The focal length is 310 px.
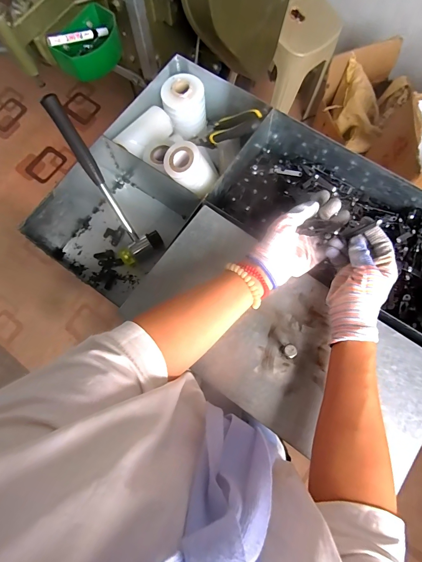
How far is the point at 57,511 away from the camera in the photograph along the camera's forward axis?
15.0 cm

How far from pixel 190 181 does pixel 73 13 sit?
0.463 meters

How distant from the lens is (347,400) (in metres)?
0.324

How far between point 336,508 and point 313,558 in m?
0.088

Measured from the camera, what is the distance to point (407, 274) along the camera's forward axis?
49.3 centimetres

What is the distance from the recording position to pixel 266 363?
0.400 m

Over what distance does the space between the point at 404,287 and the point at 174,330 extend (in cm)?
39.4

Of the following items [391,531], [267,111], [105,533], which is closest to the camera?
[105,533]

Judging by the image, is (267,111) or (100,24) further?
(100,24)

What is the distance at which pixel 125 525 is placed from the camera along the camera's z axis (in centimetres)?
16.4

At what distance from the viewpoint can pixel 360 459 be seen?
0.969 ft

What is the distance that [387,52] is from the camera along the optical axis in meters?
1.196

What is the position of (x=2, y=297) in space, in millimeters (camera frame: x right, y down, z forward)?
(-953, 77, 1401)

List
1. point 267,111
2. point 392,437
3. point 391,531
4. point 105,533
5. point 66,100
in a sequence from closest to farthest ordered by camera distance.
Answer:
point 105,533
point 391,531
point 392,437
point 267,111
point 66,100

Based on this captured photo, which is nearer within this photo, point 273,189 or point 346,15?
point 273,189

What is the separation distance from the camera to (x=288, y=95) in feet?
4.034

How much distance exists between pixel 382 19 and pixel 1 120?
73.32 inches

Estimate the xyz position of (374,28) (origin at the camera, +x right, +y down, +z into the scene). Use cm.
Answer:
(75.9, -116.9, 141.7)

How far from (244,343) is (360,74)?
131.1cm

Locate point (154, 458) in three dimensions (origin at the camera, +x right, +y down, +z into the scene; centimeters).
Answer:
(-4.1, 12.7, 21.9)

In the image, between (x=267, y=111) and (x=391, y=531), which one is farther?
(x=267, y=111)

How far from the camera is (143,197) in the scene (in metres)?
0.606

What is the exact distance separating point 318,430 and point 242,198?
372 mm
